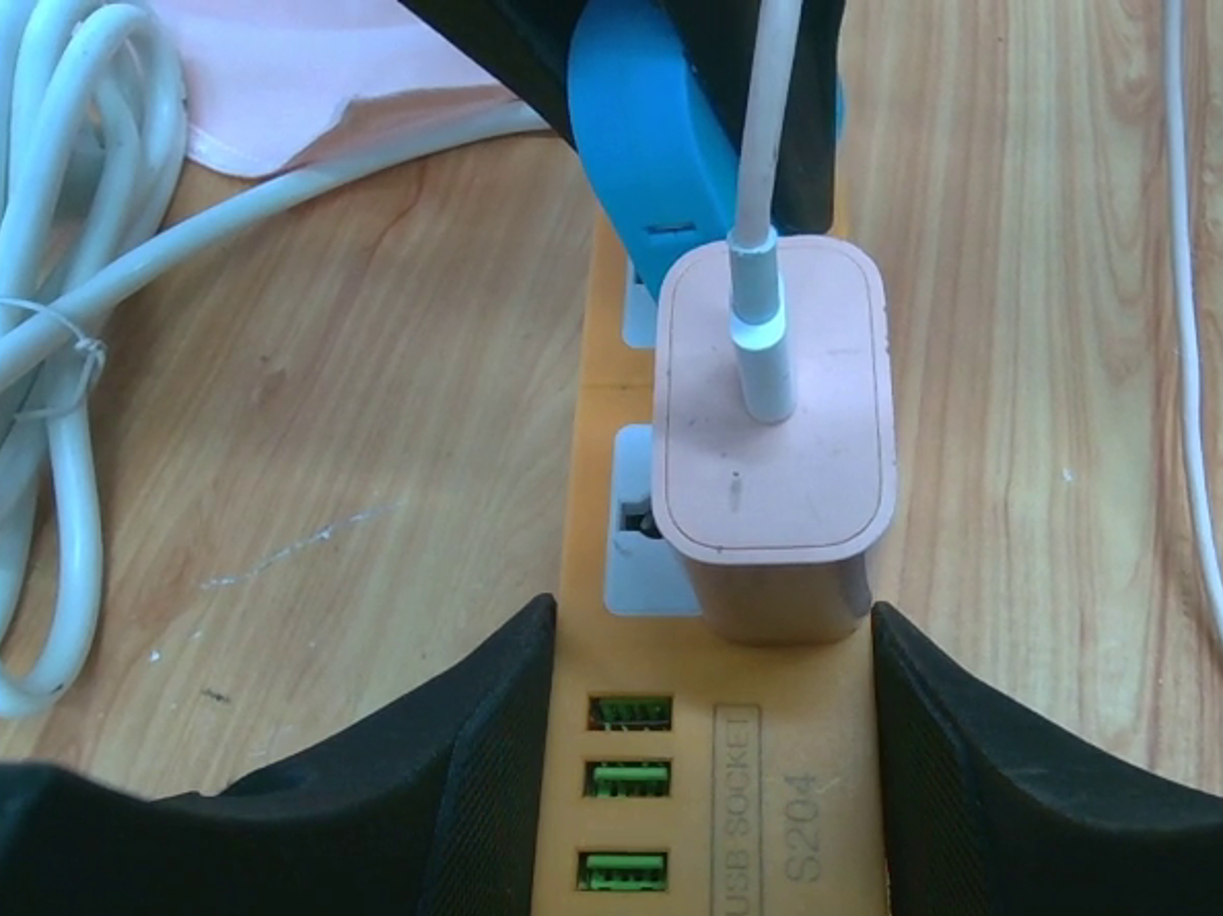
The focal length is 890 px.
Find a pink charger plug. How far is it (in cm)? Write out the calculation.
Position in the image: (773, 495)
Opposite edges: (653, 441), (894, 441)
Size in the image = 894 − 653 = 241 px
Real size ≈ 2.7 cm
Distance from the camera = focal length × real size / size in the image = 890 × 2.7 / 241 = 10.0 cm
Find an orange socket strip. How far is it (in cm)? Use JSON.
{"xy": [766, 910], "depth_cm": 11.7}
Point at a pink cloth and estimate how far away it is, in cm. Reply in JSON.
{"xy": [320, 77], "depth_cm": 23.8}
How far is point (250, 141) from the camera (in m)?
0.232
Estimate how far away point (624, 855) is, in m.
0.122
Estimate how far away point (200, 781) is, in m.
0.164
